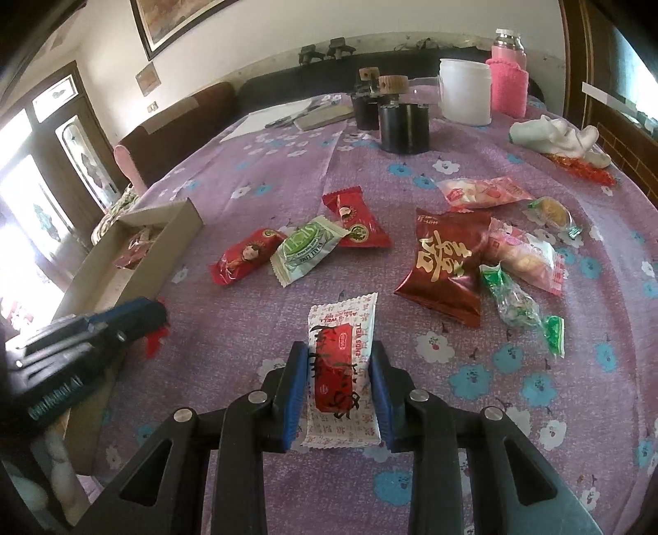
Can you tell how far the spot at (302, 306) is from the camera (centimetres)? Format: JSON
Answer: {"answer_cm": 15.6}
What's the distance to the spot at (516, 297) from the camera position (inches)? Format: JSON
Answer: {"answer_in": 4.2}
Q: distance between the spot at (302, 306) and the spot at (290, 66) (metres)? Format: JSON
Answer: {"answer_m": 1.738}
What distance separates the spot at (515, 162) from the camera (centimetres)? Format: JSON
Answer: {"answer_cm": 19.0}
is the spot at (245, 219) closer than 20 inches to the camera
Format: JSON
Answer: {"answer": true}
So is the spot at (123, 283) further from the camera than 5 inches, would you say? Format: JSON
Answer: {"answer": true}
